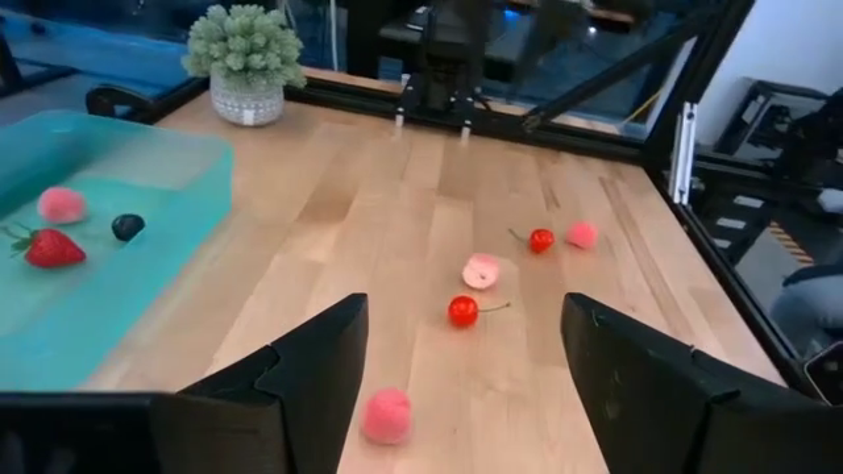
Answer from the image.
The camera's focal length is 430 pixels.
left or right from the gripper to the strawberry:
left
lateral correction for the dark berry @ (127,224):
left
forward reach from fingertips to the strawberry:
211 mm
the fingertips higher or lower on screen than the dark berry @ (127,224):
lower
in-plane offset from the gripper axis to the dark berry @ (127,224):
272 mm to the left and 57 mm down
